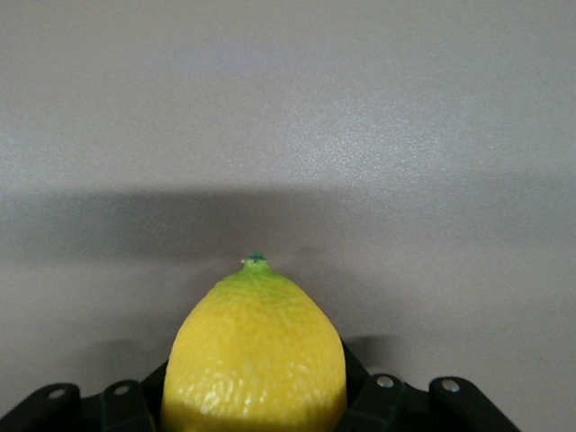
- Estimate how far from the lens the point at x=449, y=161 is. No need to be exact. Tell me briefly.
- Looks like 14 cm.
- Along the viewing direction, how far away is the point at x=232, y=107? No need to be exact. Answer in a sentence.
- It's roughly 14 cm from the lens.
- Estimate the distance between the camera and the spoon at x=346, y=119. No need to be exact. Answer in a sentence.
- I can't see the spoon here.
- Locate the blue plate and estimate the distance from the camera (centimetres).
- I can't find the blue plate in this picture.
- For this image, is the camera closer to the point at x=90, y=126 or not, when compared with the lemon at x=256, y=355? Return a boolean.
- false
